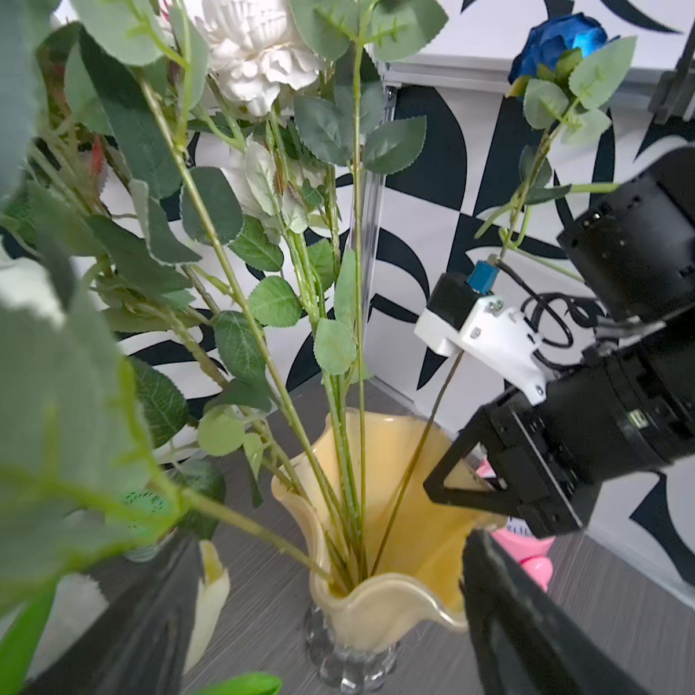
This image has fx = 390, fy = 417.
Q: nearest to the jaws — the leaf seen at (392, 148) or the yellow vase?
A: Nearer: the yellow vase
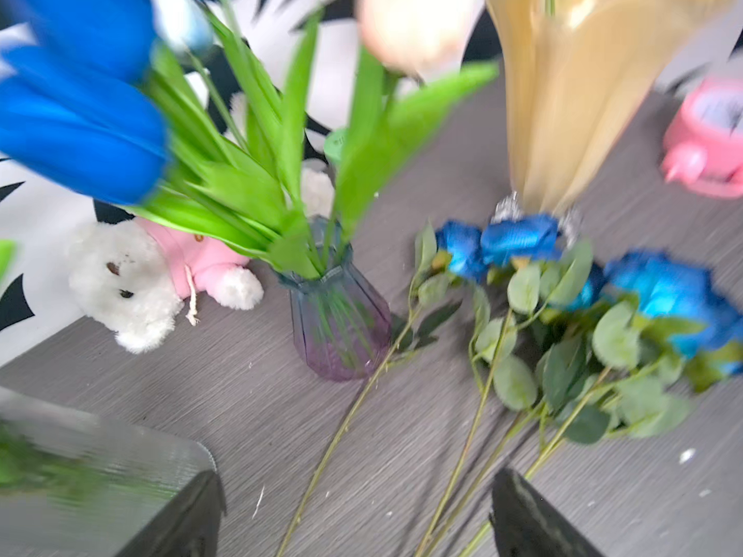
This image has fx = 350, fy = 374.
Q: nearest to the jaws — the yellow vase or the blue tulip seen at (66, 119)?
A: Nearer: the blue tulip
